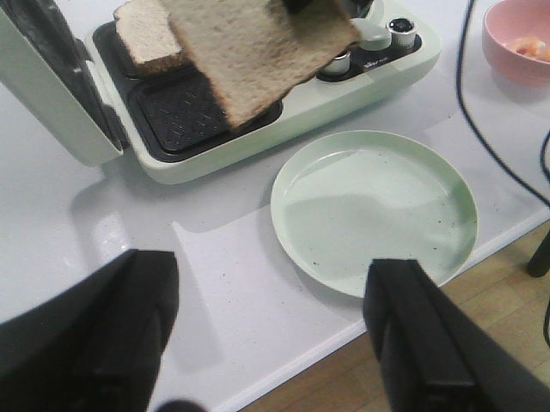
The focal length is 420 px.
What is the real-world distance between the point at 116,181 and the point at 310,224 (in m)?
0.21

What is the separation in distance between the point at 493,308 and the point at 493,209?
0.89m

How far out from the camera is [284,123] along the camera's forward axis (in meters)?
0.41

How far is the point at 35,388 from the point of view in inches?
2.56

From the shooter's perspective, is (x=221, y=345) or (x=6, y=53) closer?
(x=6, y=53)

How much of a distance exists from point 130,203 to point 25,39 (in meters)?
0.21

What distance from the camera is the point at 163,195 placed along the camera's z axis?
42.9 cm

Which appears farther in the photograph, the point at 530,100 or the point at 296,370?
the point at 530,100

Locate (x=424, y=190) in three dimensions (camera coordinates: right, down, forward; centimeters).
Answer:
(14.6, 0.3, 41.5)

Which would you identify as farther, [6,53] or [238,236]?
[238,236]

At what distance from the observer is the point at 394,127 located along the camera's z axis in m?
0.47

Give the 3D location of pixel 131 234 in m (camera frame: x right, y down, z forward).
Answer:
(-0.138, 0.046, 0.405)

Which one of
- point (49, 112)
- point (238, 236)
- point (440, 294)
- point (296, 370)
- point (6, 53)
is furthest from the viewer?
point (238, 236)

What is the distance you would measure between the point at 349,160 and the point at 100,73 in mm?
278

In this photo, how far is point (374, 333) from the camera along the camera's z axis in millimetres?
104

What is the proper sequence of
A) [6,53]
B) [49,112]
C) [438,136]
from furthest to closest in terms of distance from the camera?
[438,136], [49,112], [6,53]

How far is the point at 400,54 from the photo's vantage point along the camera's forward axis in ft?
1.48

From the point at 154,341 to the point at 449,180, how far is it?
373 millimetres

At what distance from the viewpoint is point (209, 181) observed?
1.432 ft

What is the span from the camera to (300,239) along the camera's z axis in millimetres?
387

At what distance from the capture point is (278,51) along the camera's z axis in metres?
0.26

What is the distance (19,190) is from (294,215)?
28.8cm

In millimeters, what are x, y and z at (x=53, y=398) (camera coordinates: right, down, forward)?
(-36, 35, 69)
